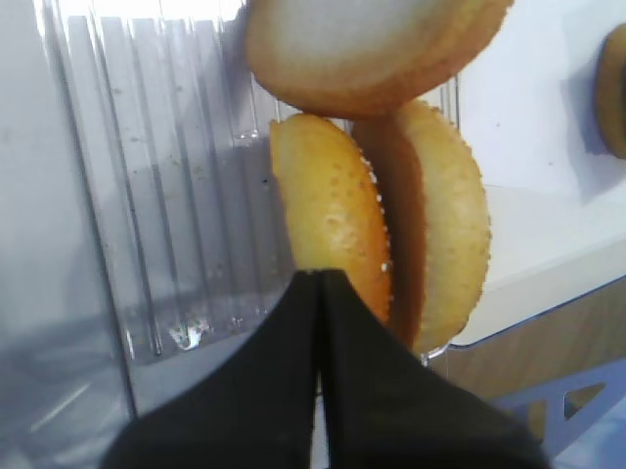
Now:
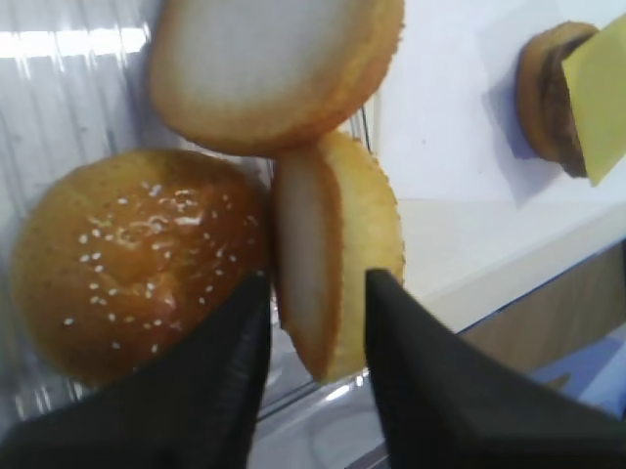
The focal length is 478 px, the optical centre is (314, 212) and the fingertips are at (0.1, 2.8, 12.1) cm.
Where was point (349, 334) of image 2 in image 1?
[435, 310]
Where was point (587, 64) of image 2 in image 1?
out of view
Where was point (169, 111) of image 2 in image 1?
[264, 67]
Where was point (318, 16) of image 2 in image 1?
out of view
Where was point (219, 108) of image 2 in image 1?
[314, 62]
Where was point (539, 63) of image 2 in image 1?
[623, 55]
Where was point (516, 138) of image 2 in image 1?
[590, 131]
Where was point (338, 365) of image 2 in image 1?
[423, 340]
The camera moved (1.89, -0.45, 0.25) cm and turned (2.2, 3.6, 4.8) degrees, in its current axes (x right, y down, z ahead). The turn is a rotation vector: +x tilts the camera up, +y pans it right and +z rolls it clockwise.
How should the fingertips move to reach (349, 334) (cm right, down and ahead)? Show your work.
Same point in image 1: (435, 310)
Lens distortion: small
With the camera's turn undone = (435, 310) rotated by (-2.2, -3.6, -4.8) degrees = (413, 319)
Shift in x = 413 - 349 = 64 px
Pixels from centre = 413 - 314 = 99 px
Depth = (focal length × move right - pixels from centre × move ahead) / shift = (478 × 1.89 - 99 × 0.25) / 64 = (903.42 - 24.75) / 64 = 878.67 / 64 = 13.7 cm
Right of the camera = (x - centre x) × depth / focal length = (349 - 314) × 13.7 / 478 = 1.0 cm
Down from the camera = (y - centre y) × depth / focal length = (334 - 212) × 13.7 / 478 = 3.5 cm
From the fingertips = (right, down, depth) - fingertips = (1.0, 3.5, 13.7) - (0.1, 2.8, 12.1) = (0.9, 0.7, 1.6) cm
Is that point where the fingertips would close? maybe
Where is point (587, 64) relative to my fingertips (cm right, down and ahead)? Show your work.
Same point in image 1: out of view, so can't triangulate
Depth by eye ≈ 28.6 cm
Right of the camera ≈ 16.2 cm
Down from the camera ≈ -8.7 cm
From the fingertips = (right, down, depth) - fingertips = (16.2, -8.7, 28.6) - (0.1, 2.8, 12.1) = (16.1, -11.5, 16.5) cm
Is that point where the fingertips would close? no
